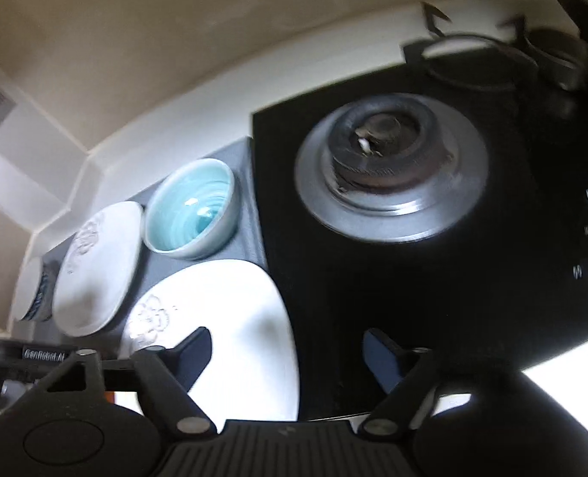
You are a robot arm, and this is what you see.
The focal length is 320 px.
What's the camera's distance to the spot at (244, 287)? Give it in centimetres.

Roughly 27.2 cm.

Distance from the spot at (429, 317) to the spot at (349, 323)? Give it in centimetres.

Roughly 6.5 cm.

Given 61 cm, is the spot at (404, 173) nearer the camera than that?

Yes.

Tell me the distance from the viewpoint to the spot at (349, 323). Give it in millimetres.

Roughly 249 mm.

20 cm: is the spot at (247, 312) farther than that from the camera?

Yes.

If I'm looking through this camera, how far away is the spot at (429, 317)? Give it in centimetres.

Roughly 22.8 cm.

